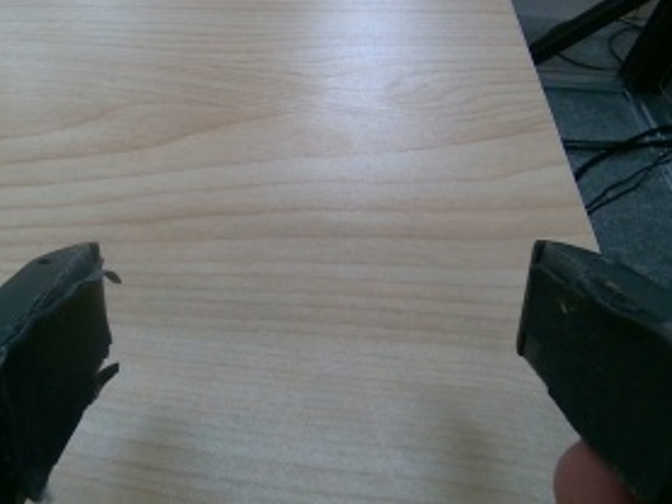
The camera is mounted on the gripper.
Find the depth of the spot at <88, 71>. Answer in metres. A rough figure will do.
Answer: about 0.18 m
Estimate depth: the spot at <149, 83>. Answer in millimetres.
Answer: about 179 mm
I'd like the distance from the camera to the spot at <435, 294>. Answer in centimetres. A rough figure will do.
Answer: about 14 cm
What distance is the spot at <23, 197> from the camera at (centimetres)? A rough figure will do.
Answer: about 14 cm
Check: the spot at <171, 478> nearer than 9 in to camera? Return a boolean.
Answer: true
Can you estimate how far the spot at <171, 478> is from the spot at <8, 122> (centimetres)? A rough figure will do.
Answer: about 13 cm
